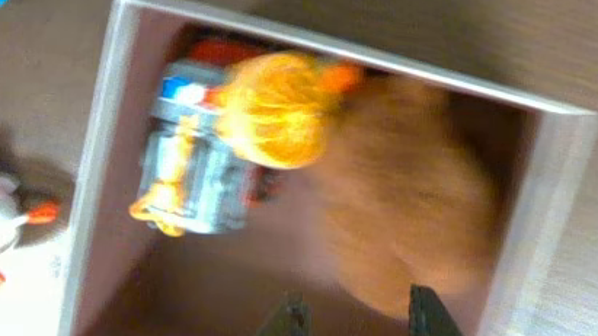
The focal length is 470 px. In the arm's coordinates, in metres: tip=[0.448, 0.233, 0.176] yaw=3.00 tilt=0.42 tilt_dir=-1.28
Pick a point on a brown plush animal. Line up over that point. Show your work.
Brown plush animal: pixel (409, 194)
Going straight down, the gripper lands at: (391, 214)
Gap right in the picture: about 0.007 m
Gap up in the picture: about 0.009 m
Picture right, in the arm's axes = (cos(yaw), sin(yaw)) = (cos(3.00), sin(3.00)) = (-0.990, 0.141)
Picture up, in the arm's axes = (-sin(yaw), cos(yaw)) = (-0.141, -0.990)
Move = gap right * picture right + gap up * picture up = 0.007 * (-0.990, 0.141) + 0.009 * (-0.141, -0.990) = (-0.008, -0.008) m
Goal = tip + move = (0.448, 0.233) + (-0.008, -0.008) = (0.440, 0.225) m
Distance to move = sqrt((-0.008)^2 + (-0.008)^2) = 0.011 m
Already lined up (within 0.02 m)? 0.011 < 0.02, so yes
